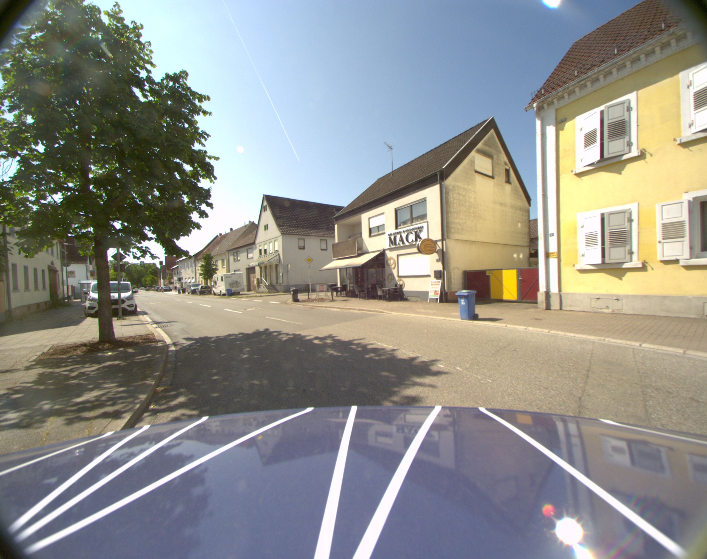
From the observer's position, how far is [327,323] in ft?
31.3

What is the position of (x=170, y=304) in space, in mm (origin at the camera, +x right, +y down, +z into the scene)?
(-16857, 2025, 22661)

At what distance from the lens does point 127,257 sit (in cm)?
617

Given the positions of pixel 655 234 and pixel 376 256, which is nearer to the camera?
pixel 655 234

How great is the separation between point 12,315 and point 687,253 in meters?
26.5

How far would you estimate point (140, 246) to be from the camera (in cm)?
663

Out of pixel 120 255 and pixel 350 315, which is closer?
pixel 120 255

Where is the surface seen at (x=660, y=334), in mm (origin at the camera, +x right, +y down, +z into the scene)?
(7184, 1219, 5836)

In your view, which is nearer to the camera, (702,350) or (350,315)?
(702,350)

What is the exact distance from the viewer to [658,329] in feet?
20.3

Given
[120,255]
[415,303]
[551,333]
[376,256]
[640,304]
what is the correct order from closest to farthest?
[120,255] → [551,333] → [640,304] → [415,303] → [376,256]

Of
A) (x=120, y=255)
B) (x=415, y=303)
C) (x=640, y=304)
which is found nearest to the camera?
(x=120, y=255)

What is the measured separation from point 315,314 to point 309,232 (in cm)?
2031

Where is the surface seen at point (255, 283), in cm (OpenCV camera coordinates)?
(-1480, 21, 3682)

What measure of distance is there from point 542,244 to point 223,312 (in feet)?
52.7

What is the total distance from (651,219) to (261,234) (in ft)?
111

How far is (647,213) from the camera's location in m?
6.78

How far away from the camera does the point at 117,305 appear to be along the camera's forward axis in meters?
13.6

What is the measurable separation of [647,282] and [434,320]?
5.80 metres

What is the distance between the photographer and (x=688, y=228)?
20.3 ft

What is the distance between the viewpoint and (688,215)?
243 inches

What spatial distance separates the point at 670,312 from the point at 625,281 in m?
1.15

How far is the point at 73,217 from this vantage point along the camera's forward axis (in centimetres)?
490
